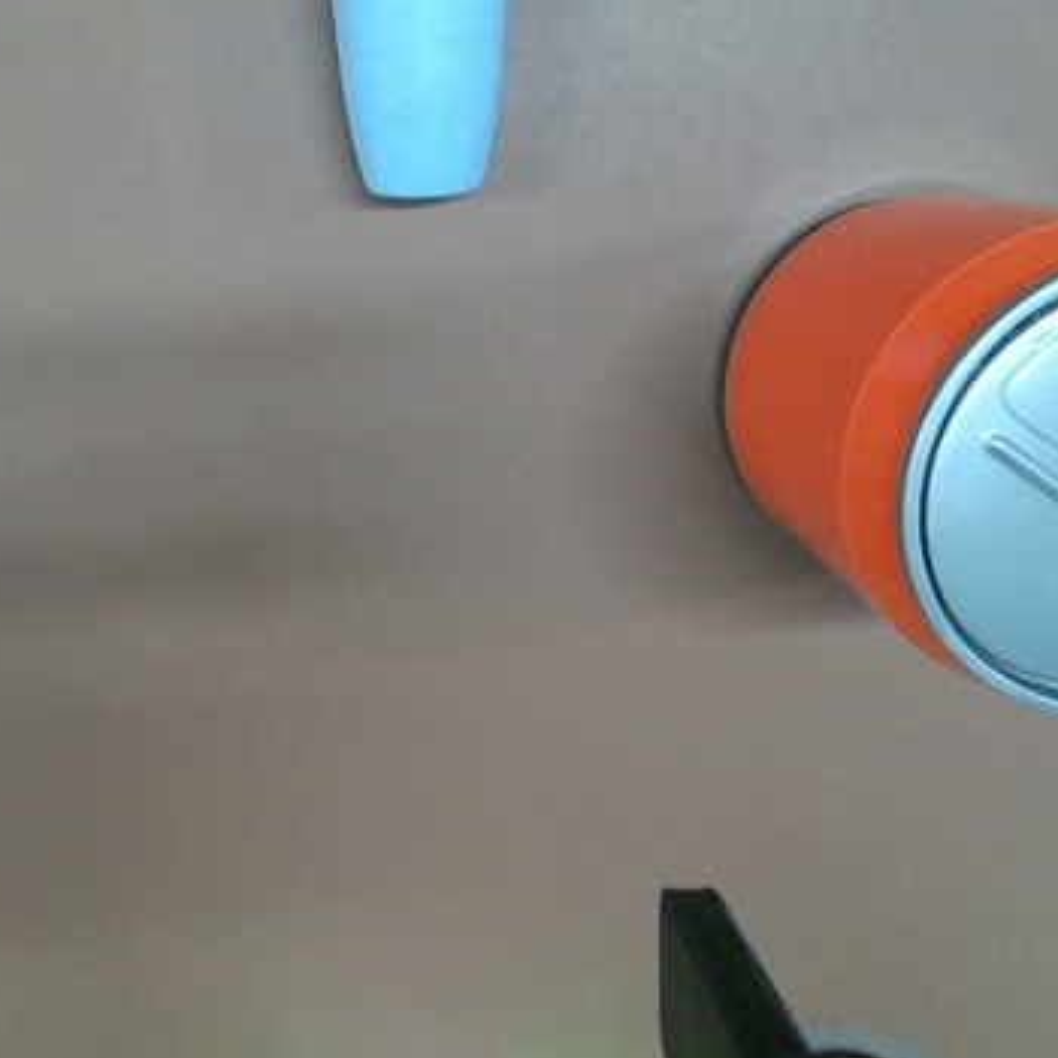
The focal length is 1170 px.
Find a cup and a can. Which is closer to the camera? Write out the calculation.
Cup: pixel (418, 64), depth ≈ 48.0 cm
Can: pixel (1023, 464), depth ≈ 38.4 cm
Depths: 38.4 < 48.0
Closer: can
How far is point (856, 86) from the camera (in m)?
0.542
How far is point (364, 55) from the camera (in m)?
0.489
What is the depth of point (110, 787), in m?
0.649
